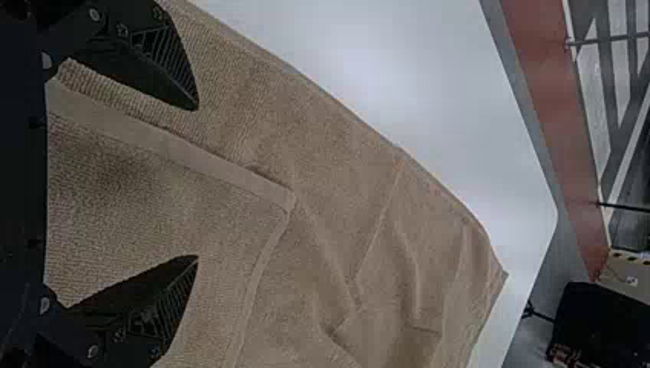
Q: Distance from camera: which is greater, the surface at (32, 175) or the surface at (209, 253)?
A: surface at (209, 253)
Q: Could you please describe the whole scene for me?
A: A brown cloth with folds and wrinkles lies across a smooth white surface, with two black gripper fingers reaching in from the left. On the right, beyond the edge of the surface, there is a reddish band, a dark object and some metal framework in the background.
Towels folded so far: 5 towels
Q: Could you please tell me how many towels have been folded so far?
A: So far, 5 towels have been folded.
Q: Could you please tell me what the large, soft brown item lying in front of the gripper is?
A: It is a brown towel.
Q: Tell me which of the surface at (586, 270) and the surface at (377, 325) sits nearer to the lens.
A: surface at (377, 325)
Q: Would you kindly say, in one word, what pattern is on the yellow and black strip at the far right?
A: Striped
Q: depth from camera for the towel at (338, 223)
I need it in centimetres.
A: 32.3
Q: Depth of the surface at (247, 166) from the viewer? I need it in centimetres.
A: 25.3
